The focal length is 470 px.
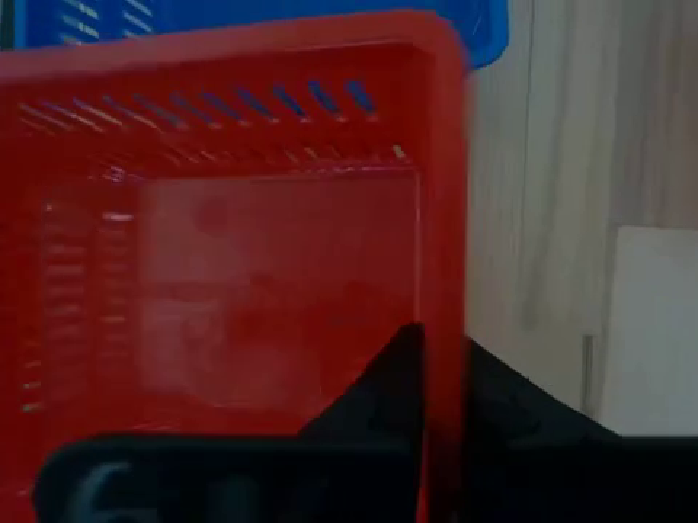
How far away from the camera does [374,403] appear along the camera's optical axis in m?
0.067

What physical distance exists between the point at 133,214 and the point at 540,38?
200 mm

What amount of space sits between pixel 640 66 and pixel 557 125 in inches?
1.87

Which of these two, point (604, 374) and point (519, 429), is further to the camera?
point (604, 374)

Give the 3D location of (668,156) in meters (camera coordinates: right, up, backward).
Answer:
(0.150, 0.050, -0.208)

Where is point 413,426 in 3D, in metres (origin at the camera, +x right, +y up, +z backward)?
(0.009, -0.022, -0.061)

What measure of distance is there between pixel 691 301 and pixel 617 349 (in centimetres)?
4.1

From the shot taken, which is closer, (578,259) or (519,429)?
(519,429)

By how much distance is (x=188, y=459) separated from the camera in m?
0.035

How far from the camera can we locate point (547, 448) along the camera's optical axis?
5.1 cm

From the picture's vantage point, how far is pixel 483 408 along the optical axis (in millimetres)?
66

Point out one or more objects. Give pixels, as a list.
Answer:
- red basket (202, 262)

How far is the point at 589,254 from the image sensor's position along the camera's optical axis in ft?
0.703

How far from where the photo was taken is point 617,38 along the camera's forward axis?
0.702 feet

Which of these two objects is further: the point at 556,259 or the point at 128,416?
the point at 556,259

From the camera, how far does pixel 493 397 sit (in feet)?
0.222

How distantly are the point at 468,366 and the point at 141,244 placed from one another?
5.64 inches

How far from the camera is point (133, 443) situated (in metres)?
0.036
